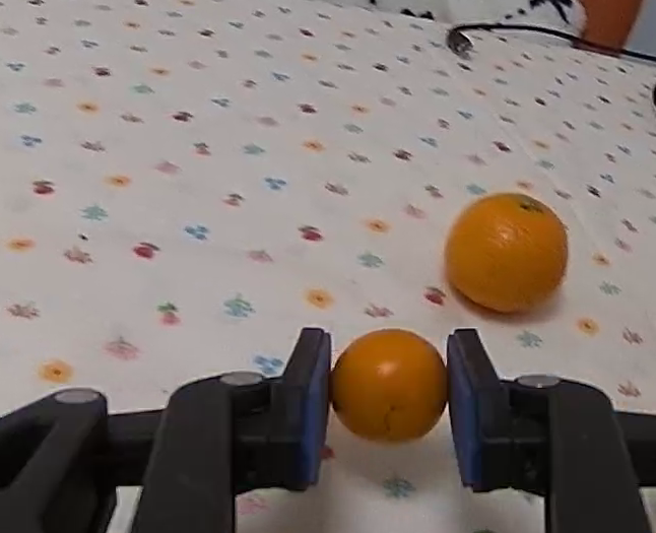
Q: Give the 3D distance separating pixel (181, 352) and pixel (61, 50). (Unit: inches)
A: about 7.0 in
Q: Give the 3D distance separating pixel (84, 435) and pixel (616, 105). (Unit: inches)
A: about 15.5 in
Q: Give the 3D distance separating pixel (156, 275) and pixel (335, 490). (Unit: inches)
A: about 3.3 in
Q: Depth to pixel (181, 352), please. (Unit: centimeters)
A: about 19.6 cm
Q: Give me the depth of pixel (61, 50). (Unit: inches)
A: about 12.1 in
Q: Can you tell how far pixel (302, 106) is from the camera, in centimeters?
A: about 31.8 cm
